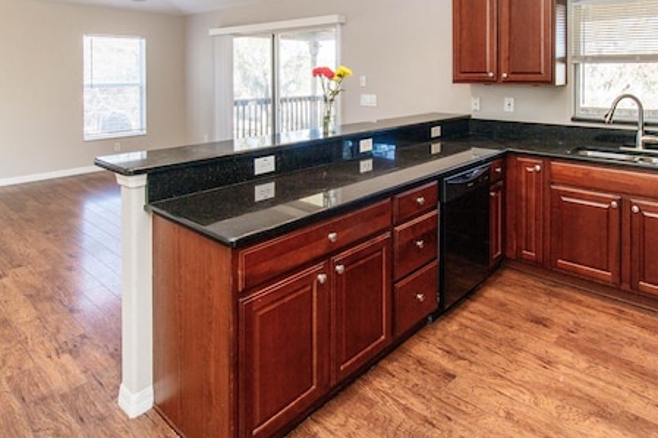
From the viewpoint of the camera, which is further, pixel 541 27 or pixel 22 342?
pixel 541 27

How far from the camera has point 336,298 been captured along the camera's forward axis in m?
2.15

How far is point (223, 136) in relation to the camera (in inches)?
296

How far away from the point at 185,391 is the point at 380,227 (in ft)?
3.46

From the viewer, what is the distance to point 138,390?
7.29 feet

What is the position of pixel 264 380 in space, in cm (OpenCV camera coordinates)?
(-23, 57, 190)

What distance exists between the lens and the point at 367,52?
5215mm

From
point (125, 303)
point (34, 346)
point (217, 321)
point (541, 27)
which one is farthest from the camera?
point (541, 27)

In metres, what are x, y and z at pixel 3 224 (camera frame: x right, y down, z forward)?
(-3.08, 0.05, 5.00)

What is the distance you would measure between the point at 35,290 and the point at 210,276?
2.27 meters

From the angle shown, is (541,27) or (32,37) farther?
(32,37)

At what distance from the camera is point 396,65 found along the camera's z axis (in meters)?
5.00

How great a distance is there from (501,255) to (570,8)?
6.27 feet

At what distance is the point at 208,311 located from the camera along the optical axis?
184 cm

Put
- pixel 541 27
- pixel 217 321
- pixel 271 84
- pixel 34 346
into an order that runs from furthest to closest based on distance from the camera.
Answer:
pixel 271 84, pixel 541 27, pixel 34 346, pixel 217 321

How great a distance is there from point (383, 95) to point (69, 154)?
15.2ft

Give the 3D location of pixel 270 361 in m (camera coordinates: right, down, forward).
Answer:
(-0.21, 0.51, 1.90)

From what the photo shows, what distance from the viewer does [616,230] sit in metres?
3.13

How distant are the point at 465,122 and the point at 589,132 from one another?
1.00 meters

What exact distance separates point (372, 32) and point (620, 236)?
10.2 feet

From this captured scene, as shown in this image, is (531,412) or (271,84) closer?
(531,412)

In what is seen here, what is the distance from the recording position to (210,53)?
7.47 m

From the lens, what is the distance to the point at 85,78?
23.5ft
